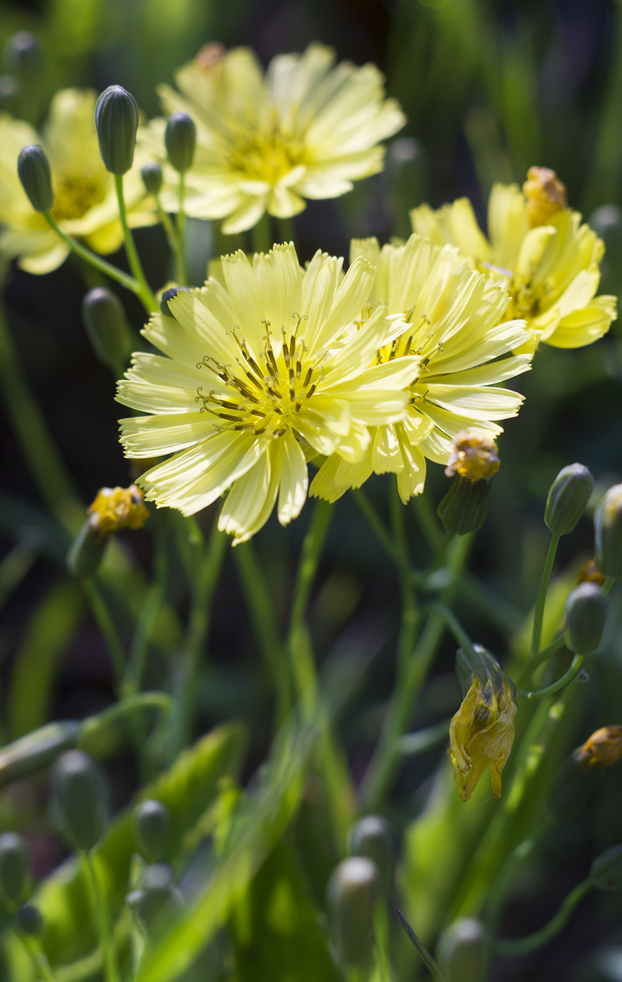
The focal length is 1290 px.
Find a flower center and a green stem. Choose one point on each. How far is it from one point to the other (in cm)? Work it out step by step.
Flower center: pixel (261, 385), depth ≈ 10.5 cm
Green stem: pixel (133, 251), depth ≈ 10.8 cm
Gap in the image plane ≈ 1.6 cm
Depth gap = 10.8 − 10.5 = 0.3 cm
Straight-line distance = √(gap in the image plane² + depth gap²) = √(1.6² + 0.3²) = 1.6 cm
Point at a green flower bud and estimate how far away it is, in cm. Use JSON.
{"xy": [353, 907], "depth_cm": 9.4}
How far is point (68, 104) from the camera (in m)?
0.136
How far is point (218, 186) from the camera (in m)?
0.123
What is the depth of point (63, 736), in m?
0.114
